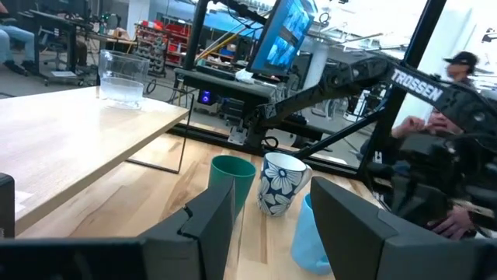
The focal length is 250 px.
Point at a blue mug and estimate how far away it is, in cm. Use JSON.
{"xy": [285, 172], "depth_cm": 46.8}
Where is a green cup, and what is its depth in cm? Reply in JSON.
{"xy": [234, 164], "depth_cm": 46.1}
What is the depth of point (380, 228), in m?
0.062
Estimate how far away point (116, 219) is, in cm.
36.7
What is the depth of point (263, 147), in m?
0.820
